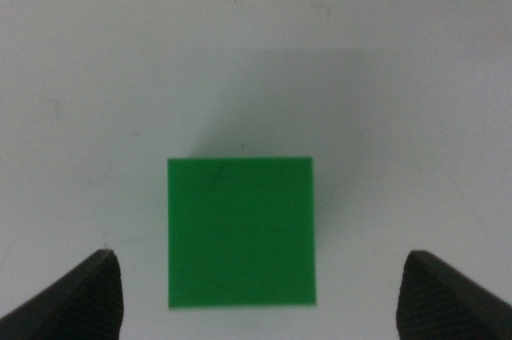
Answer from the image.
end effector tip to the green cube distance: 4 centimetres.
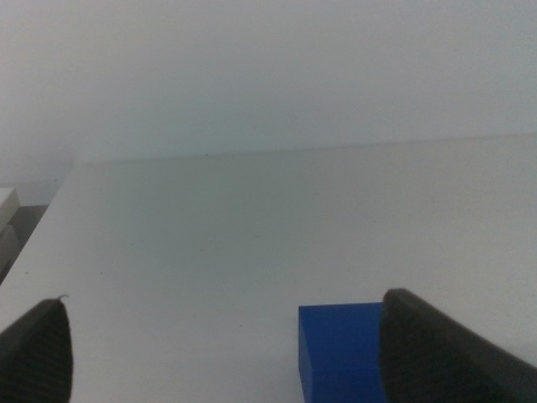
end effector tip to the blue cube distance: 18 centimetres.
